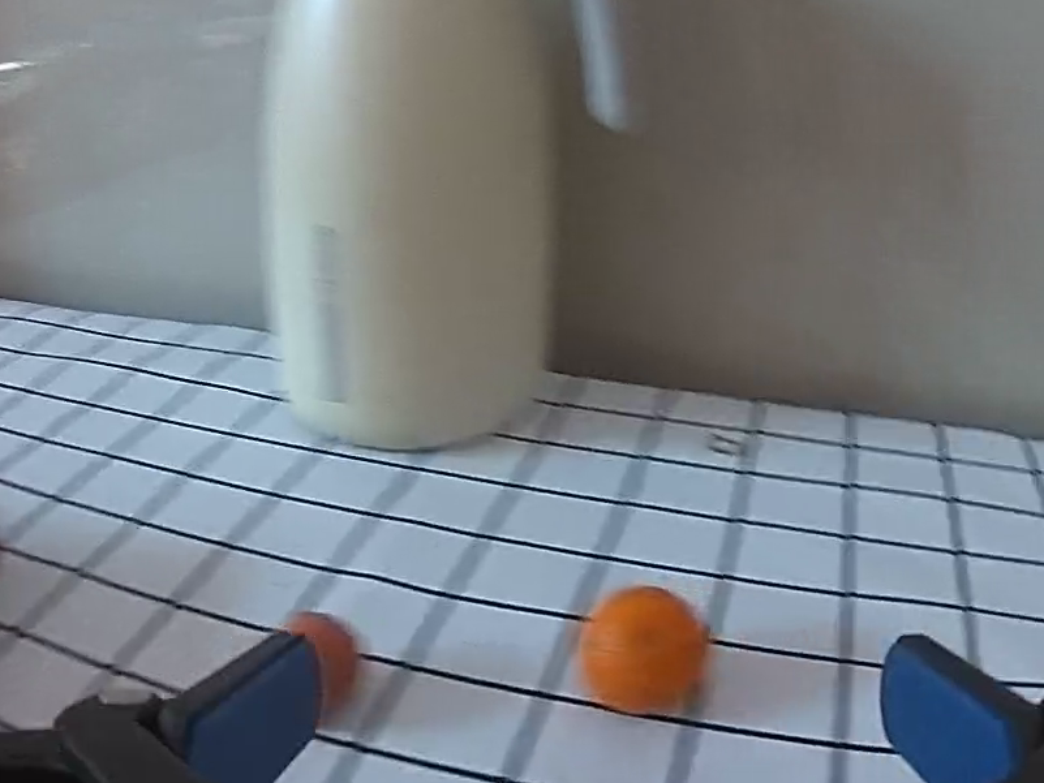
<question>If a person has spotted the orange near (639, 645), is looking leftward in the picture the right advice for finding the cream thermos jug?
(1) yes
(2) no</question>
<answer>(1)</answer>
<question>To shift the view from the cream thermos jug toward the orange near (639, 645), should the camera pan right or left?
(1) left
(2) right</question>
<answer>(2)</answer>
